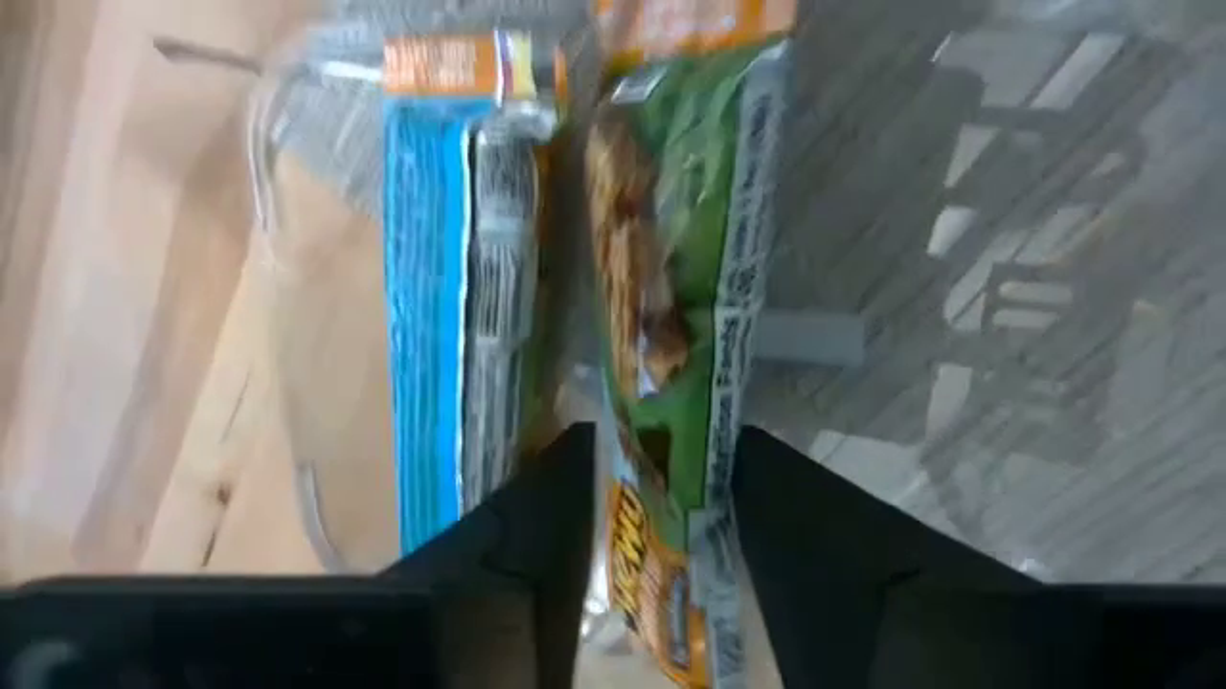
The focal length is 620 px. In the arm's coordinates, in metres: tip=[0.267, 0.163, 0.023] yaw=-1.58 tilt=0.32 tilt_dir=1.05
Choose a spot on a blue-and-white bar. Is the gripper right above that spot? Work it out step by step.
Blue-and-white bar: at (431, 288)
Spot straight below the gripper: (674, 458)
Gap right in the picture ≈ -0.047 m
Gap up in the picture ≈ 0.029 m
Picture right, in the arm's axes = (cos(yaw), sin(yaw)) = (cos(-1.58), sin(-1.58)) = (-0.009, -1.000)
Picture up, in the arm's axes = (-sin(yaw), cos(yaw)) = (1.000, -0.009)
Move = gap right × picture right + gap up × picture up = -0.047 × (-0.009, -1.000) + 0.029 × (1.000, -0.009) = (0.029, 0.047) m
New position = tip + move = (0.267, 0.163) + (0.029, 0.047) = (0.296, 0.210) m
Distance to move = √(0.029² + 0.047²) = 0.055 m
Lined up (within 0.02 m)? 0.055 ≥ 0.02, so no
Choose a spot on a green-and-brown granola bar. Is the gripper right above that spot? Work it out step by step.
Green-and-brown granola bar: at (669, 268)
Spot straight below the gripper: (674, 458)
Gap right in the picture ≈ 0.002 m
Gap up in the picture ≈ 0.034 m
Picture right, in the arm's axes = (cos(yaw), sin(yaw)) = (cos(-1.58), sin(-1.58)) = (-0.009, -1.000)
Picture up, in the arm's axes = (-sin(yaw), cos(yaw)) = (1.000, -0.009)
Move = gap right × picture right + gap up × picture up = 0.002 × (-0.009, -1.000) + 0.034 × (1.000, -0.009) = (0.034, -0.002) m
New position = tip + move = (0.267, 0.163) + (0.034, -0.002) = (0.301, 0.161) m
Distance to move = √(0.034² + (-0.002)²) = 0.034 m
Lined up (within 0.02 m)? 0.034 ≥ 0.02, so no
